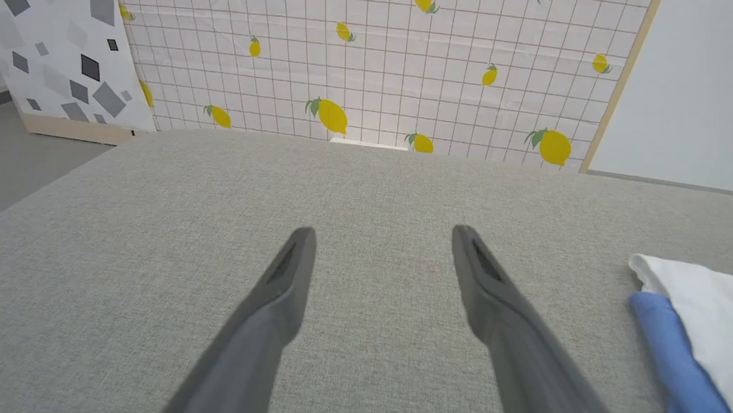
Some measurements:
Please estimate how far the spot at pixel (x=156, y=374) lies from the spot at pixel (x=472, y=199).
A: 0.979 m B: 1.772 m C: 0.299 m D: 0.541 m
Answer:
C: 0.299 m
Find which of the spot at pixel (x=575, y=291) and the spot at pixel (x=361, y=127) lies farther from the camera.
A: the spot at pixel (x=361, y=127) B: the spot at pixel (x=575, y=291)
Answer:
A: the spot at pixel (x=361, y=127)
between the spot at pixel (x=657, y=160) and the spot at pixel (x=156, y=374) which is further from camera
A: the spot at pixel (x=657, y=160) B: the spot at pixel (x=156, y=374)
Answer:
A: the spot at pixel (x=657, y=160)
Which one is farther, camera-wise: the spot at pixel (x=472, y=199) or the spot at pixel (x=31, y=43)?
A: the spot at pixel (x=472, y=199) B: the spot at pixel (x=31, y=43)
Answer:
B: the spot at pixel (x=31, y=43)
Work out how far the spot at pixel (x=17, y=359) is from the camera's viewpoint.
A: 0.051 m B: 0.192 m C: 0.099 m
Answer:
B: 0.192 m
